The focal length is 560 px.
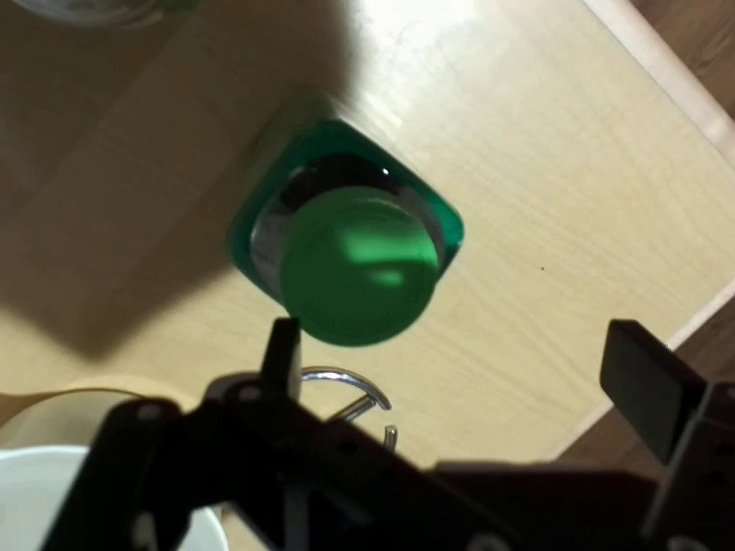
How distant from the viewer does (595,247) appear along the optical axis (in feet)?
1.440

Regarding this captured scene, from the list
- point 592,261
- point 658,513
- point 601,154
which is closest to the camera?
point 658,513

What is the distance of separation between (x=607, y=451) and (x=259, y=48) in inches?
65.02

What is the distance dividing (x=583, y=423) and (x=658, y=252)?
6.59 inches

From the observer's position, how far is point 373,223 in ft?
0.512

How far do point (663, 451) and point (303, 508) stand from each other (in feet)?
0.289

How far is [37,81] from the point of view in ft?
1.082

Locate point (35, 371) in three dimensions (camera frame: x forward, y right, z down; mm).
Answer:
(403, -243, 70)

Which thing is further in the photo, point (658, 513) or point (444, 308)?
point (444, 308)

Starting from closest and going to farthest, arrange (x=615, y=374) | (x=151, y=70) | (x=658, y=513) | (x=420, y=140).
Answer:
(x=658, y=513)
(x=615, y=374)
(x=151, y=70)
(x=420, y=140)

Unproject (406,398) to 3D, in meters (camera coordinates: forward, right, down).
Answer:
(0.470, 0.032, 0.103)

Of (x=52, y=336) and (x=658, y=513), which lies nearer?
(x=658, y=513)

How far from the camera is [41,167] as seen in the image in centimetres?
34.9

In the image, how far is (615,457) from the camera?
1.668 m

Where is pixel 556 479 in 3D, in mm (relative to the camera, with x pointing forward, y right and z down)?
(94, 31, 34)

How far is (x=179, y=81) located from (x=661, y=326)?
1.375 feet

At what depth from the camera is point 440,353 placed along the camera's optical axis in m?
0.456

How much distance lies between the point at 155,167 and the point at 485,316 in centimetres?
26.8

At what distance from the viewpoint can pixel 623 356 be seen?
0.493ft

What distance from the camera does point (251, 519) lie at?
111mm

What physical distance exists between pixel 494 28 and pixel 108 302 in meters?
0.319

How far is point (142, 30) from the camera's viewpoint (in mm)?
328

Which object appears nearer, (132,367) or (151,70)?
(151,70)
